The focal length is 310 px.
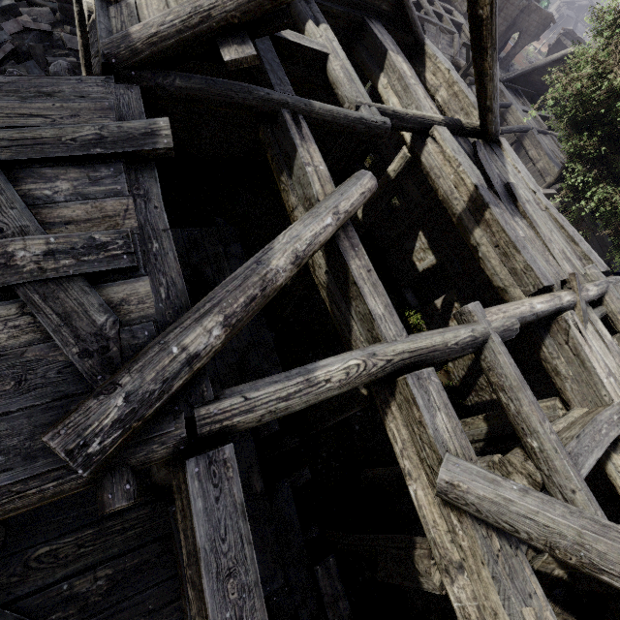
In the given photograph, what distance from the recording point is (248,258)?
1009 centimetres

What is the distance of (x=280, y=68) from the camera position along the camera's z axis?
18.5ft

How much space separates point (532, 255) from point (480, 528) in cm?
513

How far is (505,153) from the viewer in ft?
26.9

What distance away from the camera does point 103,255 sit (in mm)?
2865

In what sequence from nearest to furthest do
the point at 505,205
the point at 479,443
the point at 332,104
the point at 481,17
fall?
1. the point at 481,17
2. the point at 505,205
3. the point at 479,443
4. the point at 332,104

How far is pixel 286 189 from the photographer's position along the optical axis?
5152 mm

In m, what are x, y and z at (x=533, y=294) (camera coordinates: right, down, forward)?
(4.36, -0.29, 6.05)

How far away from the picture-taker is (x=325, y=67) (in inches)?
274

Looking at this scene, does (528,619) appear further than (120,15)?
No

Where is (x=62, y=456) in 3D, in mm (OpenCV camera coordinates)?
(-1506, 893, 1887)

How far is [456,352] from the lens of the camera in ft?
13.9

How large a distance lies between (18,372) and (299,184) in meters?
4.10

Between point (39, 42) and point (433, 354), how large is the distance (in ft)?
51.7

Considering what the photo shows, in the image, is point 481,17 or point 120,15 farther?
point 481,17

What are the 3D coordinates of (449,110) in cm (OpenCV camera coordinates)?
(419, -600, 934)

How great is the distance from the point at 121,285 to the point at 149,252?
0.46 meters

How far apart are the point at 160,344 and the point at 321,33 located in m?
8.20

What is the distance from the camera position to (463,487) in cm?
297

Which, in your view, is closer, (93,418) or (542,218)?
(93,418)

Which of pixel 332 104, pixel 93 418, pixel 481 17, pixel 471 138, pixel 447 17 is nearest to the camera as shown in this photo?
pixel 93 418

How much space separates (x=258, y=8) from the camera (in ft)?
13.2

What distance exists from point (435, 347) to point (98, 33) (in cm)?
634
